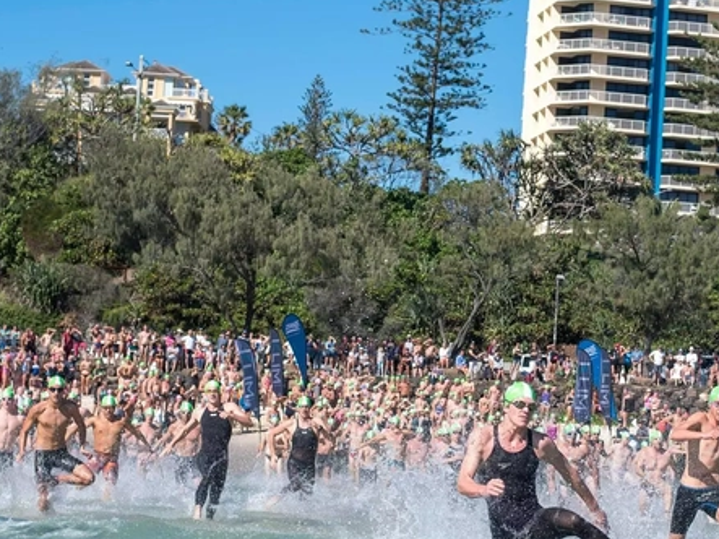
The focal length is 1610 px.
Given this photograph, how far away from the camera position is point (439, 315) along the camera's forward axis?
5249 cm

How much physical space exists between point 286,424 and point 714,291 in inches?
1365

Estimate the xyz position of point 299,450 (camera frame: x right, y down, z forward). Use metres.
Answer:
(-0.74, 2.23, 19.87)

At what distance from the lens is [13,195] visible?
228ft

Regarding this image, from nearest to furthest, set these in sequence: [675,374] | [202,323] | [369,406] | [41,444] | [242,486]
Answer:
[41,444]
[242,486]
[369,406]
[675,374]
[202,323]

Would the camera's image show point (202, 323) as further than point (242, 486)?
Yes

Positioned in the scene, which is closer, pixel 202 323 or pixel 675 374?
pixel 675 374

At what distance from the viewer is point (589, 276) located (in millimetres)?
54652

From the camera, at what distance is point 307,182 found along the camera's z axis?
57216mm

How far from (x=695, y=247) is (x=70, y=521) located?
3770 centimetres

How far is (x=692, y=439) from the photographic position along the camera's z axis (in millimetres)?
13272

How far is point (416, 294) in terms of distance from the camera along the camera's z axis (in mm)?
53217

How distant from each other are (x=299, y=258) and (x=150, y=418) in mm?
21414

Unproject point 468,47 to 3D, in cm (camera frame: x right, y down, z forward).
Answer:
(475, -963, 7050)

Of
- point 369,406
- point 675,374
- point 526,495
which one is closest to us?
point 526,495

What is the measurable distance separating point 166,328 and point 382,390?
19.8 m

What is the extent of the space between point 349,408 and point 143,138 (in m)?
37.1

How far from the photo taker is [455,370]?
4504 centimetres

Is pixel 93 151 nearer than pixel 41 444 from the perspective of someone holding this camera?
No

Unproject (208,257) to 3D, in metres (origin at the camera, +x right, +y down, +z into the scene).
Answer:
(-4.91, -0.38, 53.45)

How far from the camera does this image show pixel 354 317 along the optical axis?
51908 mm

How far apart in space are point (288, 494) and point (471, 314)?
31.9 metres

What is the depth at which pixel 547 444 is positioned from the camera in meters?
10.8
